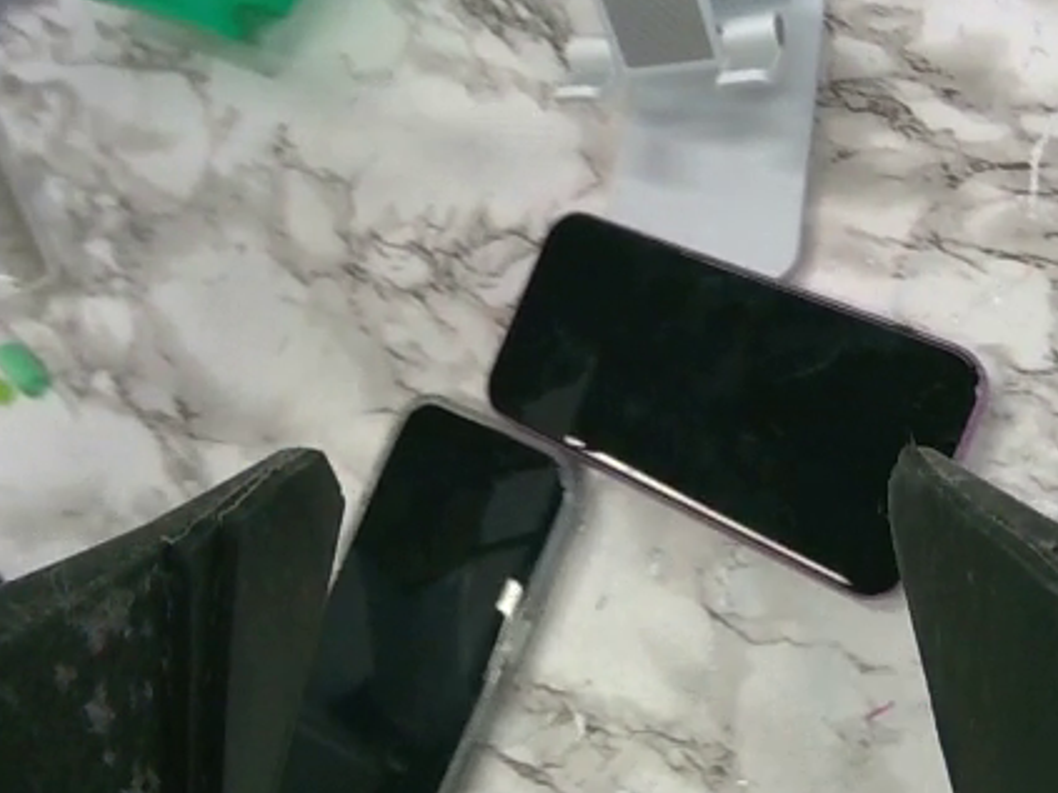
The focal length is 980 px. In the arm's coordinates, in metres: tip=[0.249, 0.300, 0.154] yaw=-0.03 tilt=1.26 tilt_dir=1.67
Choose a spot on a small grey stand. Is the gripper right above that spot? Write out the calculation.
Small grey stand: pixel (696, 28)
Where the gripper would land: (816, 581)
Offset right in the picture ≈ -0.010 m
Offset up in the picture ≈ 0.147 m
Picture right, in the arm's axes = (cos(yaw), sin(yaw)) = (cos(-0.03), sin(-0.03)) = (1.000, -0.030)
Picture up, in the arm's axes = (-sin(yaw), cos(yaw)) = (0.030, 1.000)
Move = offset right * picture right + offset up * picture up = -0.010 * (1.000, -0.030) + 0.147 * (0.030, 1.000) = (-0.006, 0.147) m
New position = tip + move = (0.249, 0.300) + (-0.006, 0.147) = (0.243, 0.447) m
Length of the move = sqrt((-0.006)^2 + 0.147^2) = 0.147 m
Lined up (within 0.02 m)? 0.147 >= 0.02, so no
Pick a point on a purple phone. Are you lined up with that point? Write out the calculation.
Purple phone: pixel (751, 401)
Where the gripper would land: (816, 581)
Offset right in the picture ≈ -0.014 m
Offset up in the picture ≈ 0.051 m
Picture right, in the arm's axes = (cos(yaw), sin(yaw)) = (cos(-0.03), sin(-0.03)) = (1.000, -0.030)
Picture up, in the arm's axes = (-sin(yaw), cos(yaw)) = (0.030, 1.000)
Move = offset right * picture right + offset up * picture up = -0.014 * (1.000, -0.030) + 0.051 * (0.030, 1.000) = (-0.012, 0.051) m
New position = tip + move = (0.249, 0.300) + (-0.012, 0.051) = (0.237, 0.351) m
Length of the move = sqrt((-0.012)^2 + 0.051^2) = 0.052 m
Lined up (within 0.02 m)? 0.052 >= 0.02, so no
